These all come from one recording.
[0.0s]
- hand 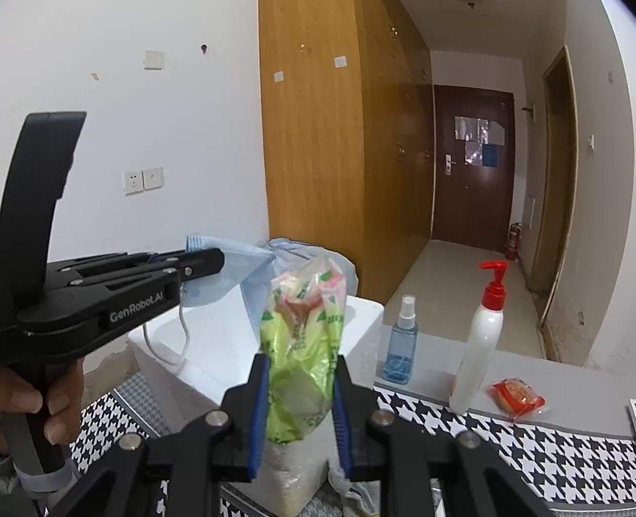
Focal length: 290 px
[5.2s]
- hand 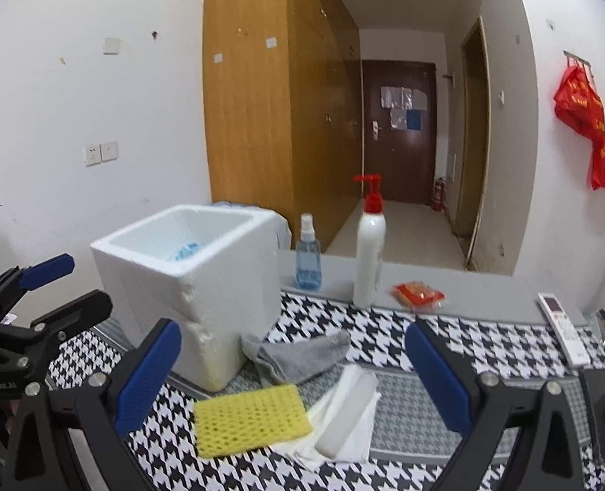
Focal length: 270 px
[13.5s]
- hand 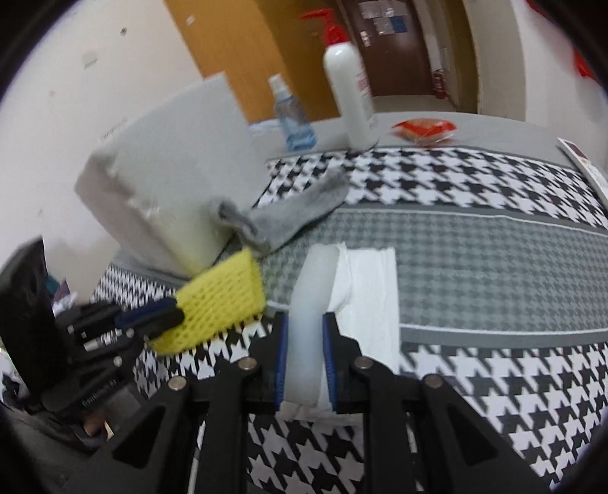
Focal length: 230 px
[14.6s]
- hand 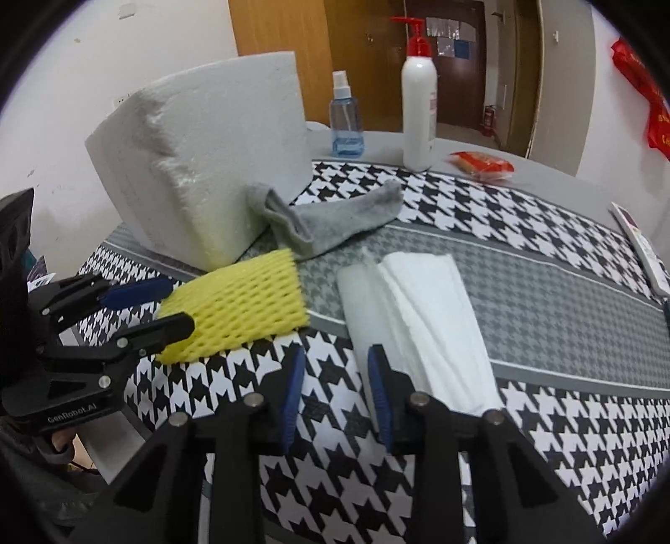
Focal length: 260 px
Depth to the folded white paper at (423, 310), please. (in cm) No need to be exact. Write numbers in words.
Fifteen centimetres
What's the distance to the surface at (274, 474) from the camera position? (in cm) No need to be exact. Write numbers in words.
Ten centimetres
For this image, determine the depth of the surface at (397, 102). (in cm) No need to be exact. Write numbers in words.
Two hundred twenty-three centimetres
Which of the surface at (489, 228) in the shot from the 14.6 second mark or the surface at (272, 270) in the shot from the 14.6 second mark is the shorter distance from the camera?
The surface at (272, 270) in the shot from the 14.6 second mark
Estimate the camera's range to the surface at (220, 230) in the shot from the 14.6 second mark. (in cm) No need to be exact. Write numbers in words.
Eighteen centimetres
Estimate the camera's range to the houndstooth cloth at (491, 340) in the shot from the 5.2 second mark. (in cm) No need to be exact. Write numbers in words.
Thirty-one centimetres
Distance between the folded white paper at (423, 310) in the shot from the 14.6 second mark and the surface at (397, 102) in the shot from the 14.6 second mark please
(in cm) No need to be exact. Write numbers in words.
Two hundred ninety-six centimetres
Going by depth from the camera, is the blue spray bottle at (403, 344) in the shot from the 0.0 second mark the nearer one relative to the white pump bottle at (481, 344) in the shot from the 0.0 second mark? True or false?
False
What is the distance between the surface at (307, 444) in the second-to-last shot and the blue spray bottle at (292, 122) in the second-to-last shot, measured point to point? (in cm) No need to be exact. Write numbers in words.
Thirty-seven centimetres
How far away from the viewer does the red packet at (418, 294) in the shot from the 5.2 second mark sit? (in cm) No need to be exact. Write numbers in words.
Forty centimetres
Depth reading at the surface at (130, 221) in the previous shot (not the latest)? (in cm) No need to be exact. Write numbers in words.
Sixteen centimetres
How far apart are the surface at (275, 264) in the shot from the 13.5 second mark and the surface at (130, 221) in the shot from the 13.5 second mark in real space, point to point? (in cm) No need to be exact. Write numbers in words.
Fourteen centimetres
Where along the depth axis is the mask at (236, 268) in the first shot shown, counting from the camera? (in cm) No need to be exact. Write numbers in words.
Twenty-two centimetres
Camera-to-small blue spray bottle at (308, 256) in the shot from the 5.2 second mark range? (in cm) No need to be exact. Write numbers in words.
Forty-five centimetres
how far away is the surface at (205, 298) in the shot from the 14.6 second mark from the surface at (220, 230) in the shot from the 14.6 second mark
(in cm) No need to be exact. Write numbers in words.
Six centimetres
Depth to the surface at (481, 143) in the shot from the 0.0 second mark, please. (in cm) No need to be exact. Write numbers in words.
Two hundred ninety-nine centimetres
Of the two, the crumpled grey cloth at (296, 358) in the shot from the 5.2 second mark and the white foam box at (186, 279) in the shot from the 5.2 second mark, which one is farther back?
The crumpled grey cloth
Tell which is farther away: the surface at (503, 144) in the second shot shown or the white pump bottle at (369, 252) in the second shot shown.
The surface at (503, 144) in the second shot shown
